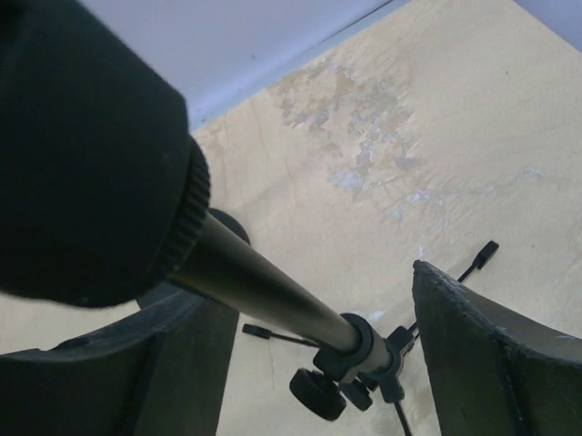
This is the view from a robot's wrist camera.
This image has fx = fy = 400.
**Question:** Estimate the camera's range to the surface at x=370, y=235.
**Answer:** 31.5 centimetres

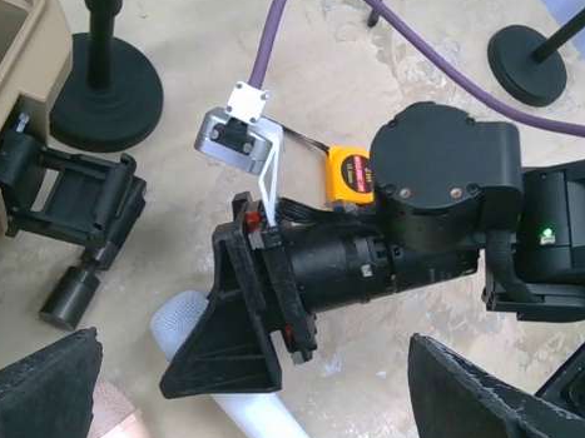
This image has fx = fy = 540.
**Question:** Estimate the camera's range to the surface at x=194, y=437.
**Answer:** 39.0 centimetres

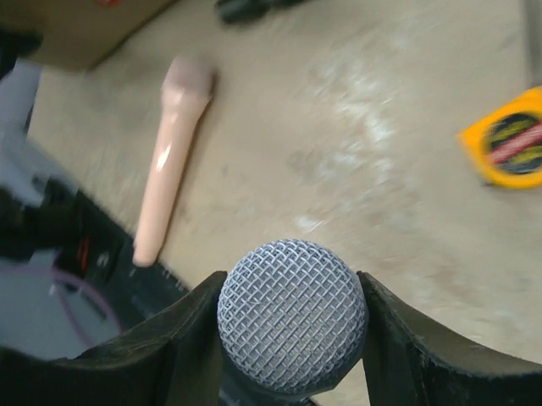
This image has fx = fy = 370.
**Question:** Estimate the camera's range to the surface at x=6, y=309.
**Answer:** 72.7 centimetres

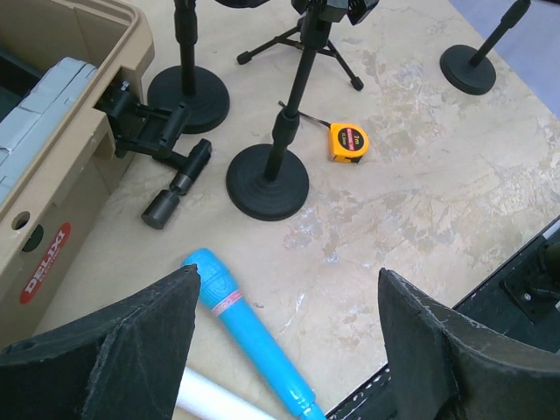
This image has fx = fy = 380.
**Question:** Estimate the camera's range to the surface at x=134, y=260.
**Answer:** 43.7 centimetres

